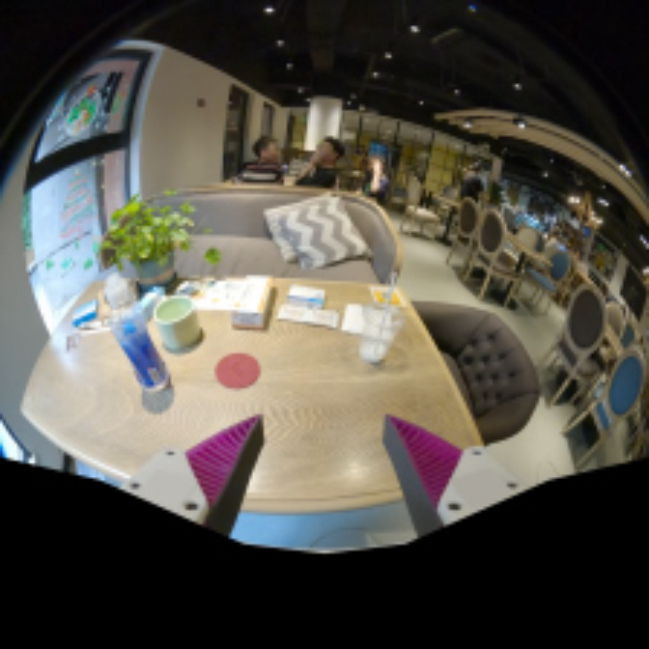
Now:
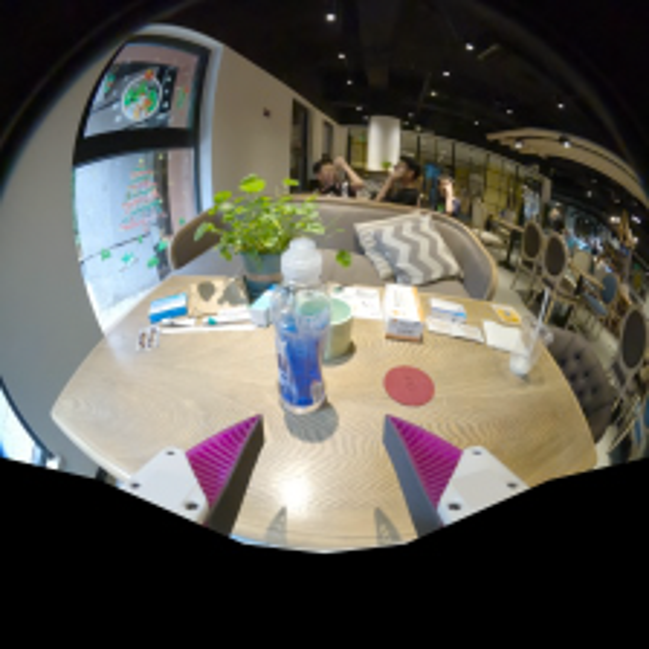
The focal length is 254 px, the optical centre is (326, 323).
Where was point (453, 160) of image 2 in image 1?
[395, 139]
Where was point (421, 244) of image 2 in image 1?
[325, 227]
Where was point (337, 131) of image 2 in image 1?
[279, 113]
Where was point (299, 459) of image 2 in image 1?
[144, 426]
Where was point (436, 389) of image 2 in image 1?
[261, 374]
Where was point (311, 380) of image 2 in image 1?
[147, 368]
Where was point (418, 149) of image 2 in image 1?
[360, 128]
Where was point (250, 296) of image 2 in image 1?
[138, 298]
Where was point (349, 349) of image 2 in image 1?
[199, 338]
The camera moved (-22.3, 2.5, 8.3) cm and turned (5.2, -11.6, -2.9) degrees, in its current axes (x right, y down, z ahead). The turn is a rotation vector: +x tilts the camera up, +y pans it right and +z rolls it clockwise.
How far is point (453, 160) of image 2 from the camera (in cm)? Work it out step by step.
In image 1: (395, 139)
Lens distortion: too large to triangulate
Depth by eye ≈ 455.1 cm
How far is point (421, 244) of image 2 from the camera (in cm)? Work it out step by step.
In image 1: (325, 227)
Lens distortion: too large to triangulate
Depth by eye ≈ 124.7 cm
